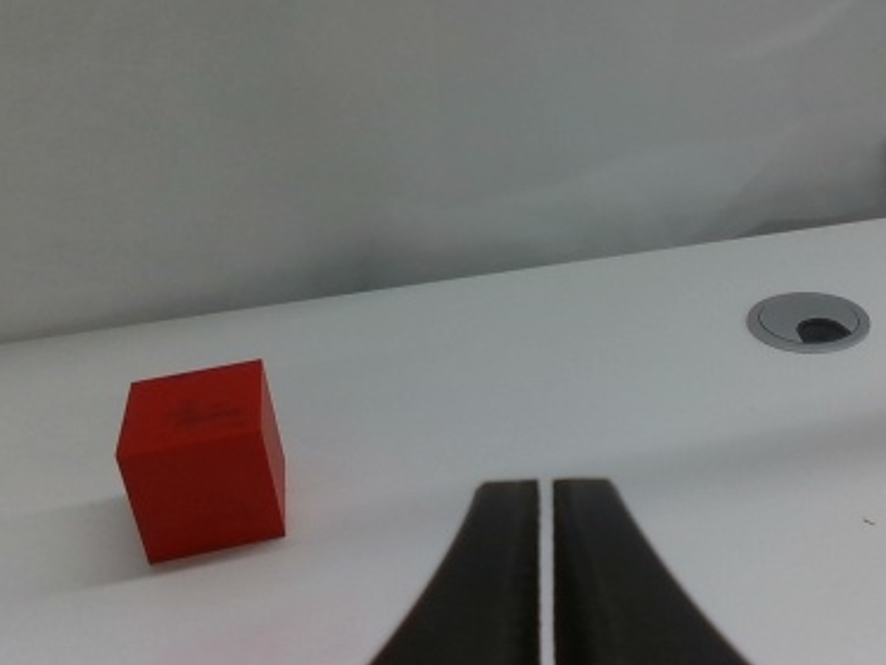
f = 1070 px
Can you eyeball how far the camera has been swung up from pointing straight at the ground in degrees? 61°
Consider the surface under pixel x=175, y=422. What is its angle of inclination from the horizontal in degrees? 4°
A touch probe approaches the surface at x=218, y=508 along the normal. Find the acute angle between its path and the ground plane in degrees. 2°
